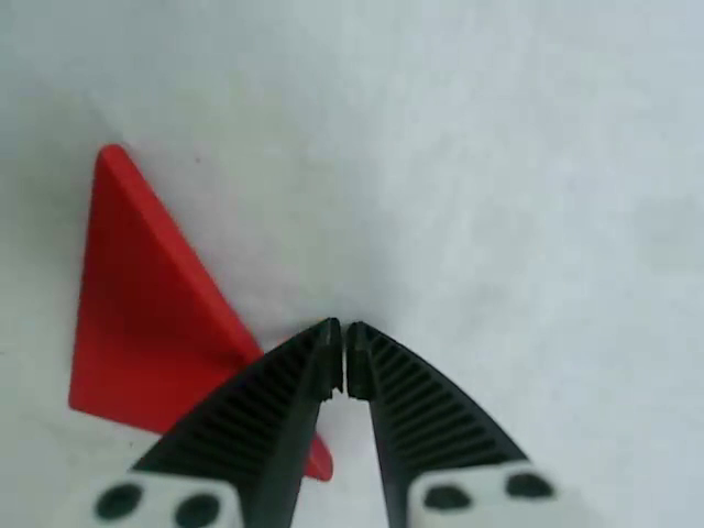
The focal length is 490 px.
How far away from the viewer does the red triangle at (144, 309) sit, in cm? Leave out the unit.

11.8

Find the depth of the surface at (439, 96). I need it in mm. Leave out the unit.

98

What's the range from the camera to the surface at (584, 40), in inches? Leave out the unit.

3.7

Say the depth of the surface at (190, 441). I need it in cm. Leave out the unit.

8.8

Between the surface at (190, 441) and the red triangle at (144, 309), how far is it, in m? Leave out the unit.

0.042

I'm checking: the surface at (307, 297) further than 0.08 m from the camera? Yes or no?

yes

